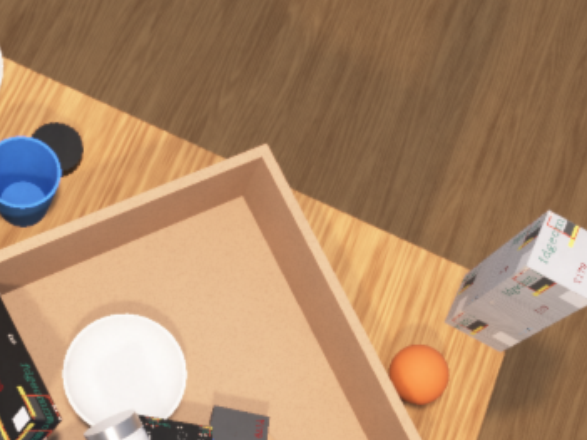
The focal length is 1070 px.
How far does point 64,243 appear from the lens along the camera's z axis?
1.076 m

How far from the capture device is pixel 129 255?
1.184m

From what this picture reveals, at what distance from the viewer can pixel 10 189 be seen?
1.178m

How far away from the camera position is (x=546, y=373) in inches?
86.32

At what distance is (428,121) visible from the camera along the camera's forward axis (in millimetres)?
2332

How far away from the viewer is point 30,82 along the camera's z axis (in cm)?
123.0

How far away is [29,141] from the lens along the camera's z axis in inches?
43.66

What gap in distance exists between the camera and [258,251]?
121.9 centimetres

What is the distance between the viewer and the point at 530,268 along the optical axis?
1038mm
